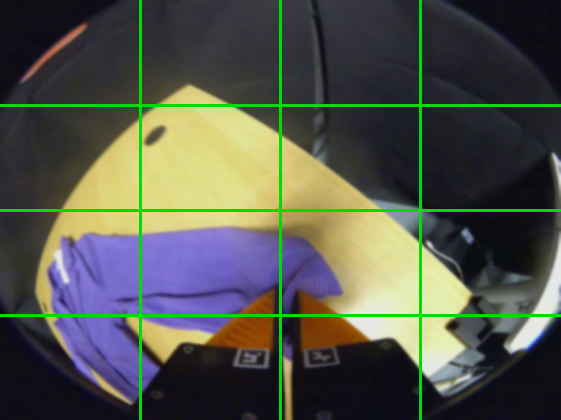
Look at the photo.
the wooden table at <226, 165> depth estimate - 25.7 cm
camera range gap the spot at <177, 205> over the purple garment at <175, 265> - 4.2 cm
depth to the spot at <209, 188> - 24.7 cm
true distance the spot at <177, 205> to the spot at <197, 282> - 11.9 cm
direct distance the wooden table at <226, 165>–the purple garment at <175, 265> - 15.6 cm
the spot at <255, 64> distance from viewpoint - 40.3 cm
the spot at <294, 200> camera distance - 21.8 cm
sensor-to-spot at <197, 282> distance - 19.2 cm
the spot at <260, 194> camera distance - 22.9 cm
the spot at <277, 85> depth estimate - 48.8 cm
